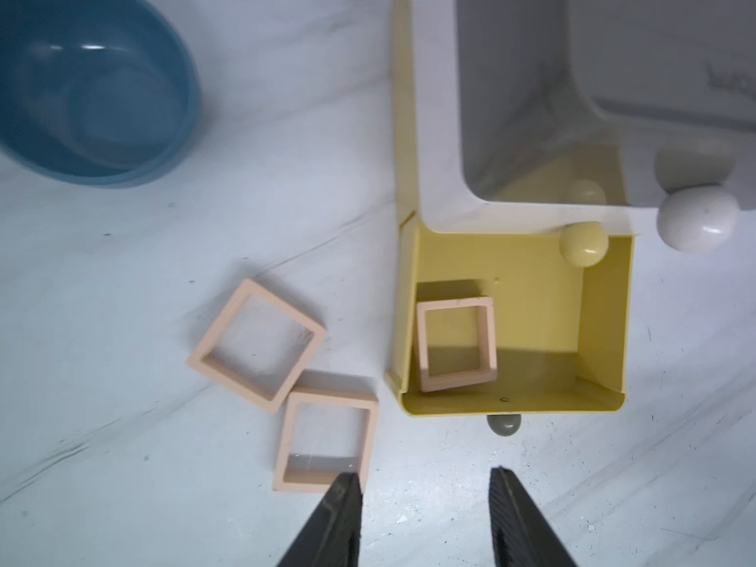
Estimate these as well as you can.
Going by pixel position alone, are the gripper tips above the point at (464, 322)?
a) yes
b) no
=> b) no
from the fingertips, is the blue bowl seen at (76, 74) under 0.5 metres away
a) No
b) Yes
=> b) Yes
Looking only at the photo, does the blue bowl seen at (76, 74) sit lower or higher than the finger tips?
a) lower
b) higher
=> b) higher
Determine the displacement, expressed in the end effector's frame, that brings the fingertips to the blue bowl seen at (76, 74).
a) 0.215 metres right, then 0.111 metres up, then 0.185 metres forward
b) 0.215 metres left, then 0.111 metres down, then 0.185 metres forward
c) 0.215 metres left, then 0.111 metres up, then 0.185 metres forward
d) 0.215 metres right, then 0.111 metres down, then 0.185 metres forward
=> c) 0.215 metres left, then 0.111 metres up, then 0.185 metres forward
